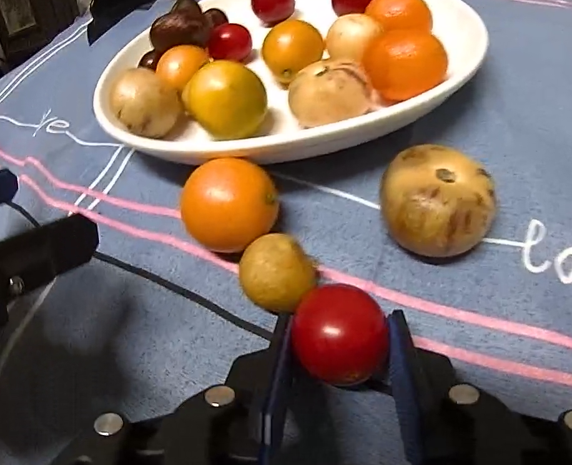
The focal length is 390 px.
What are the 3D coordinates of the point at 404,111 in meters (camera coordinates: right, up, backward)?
(0.047, 0.049, -0.144)

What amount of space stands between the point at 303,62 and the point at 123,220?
0.423ft

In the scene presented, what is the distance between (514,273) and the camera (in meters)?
0.126

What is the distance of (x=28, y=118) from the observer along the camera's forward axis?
0.995 ft

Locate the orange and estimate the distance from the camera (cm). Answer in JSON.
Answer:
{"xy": [228, 204], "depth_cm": 13.9}

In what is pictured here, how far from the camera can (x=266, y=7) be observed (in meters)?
0.270

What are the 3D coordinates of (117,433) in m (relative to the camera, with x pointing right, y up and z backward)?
(-0.036, -0.040, -0.065)

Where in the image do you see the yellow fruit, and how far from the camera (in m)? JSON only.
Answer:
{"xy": [277, 273], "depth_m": 0.129}

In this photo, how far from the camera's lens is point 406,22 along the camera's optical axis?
0.657ft

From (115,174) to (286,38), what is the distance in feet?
0.412

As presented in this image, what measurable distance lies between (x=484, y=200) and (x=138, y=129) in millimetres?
164

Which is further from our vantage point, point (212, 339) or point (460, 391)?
point (212, 339)

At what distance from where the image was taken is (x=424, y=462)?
2.35 inches

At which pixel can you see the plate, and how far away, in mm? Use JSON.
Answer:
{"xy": [468, 68], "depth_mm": 156}

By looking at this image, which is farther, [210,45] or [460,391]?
[210,45]

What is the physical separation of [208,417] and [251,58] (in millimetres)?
244

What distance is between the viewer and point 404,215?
12.9 centimetres

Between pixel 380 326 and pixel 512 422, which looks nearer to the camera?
pixel 512 422

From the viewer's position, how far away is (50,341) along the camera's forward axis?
0.495 feet

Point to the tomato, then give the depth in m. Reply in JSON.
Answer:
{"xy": [341, 334], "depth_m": 0.102}

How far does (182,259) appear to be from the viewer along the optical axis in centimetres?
16.2
